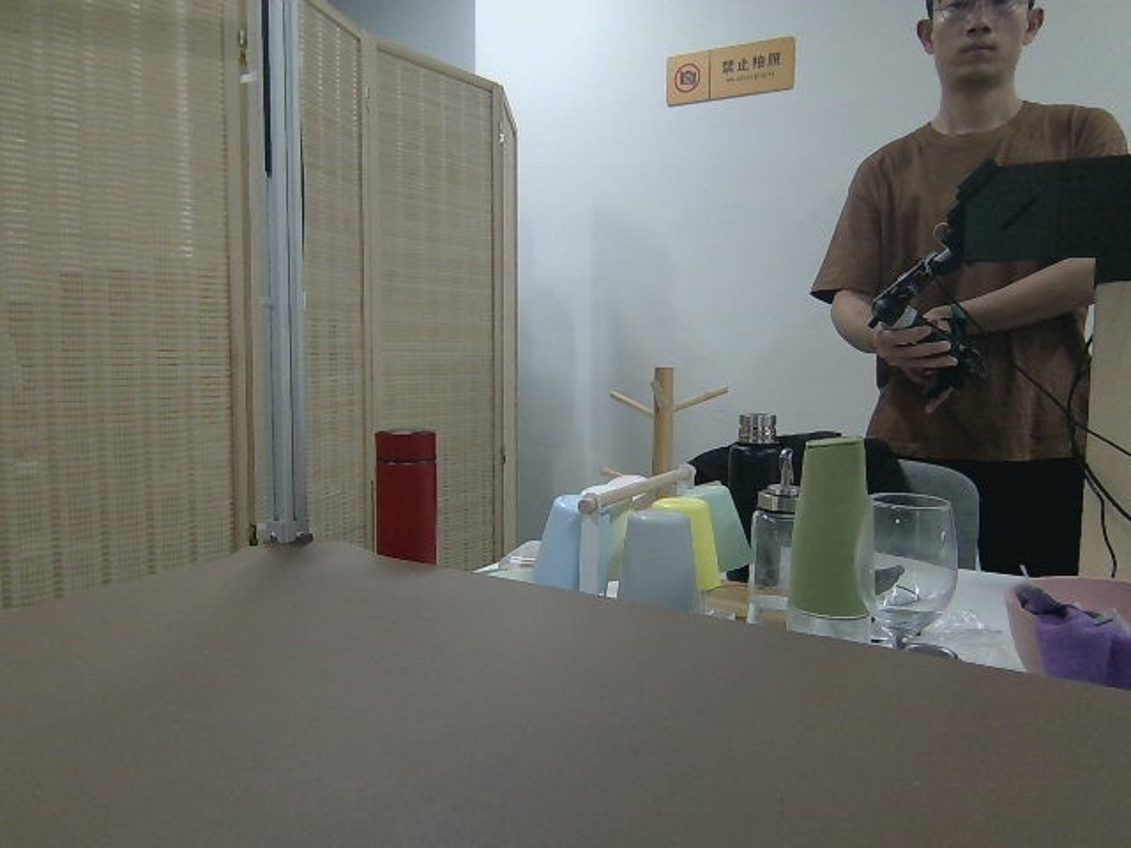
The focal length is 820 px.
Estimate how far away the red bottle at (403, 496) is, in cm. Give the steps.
Actual size ≈ 5.8 cm
Opposite edges: (377, 496), (435, 496)
Size in pixels = 435 - 377 = 58 px
Distance = focal length · actual size / size in pixels = 820 · 5.8 / 58 = 82.0 cm
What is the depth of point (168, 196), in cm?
123.6
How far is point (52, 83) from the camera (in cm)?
110.2
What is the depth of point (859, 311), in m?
1.529
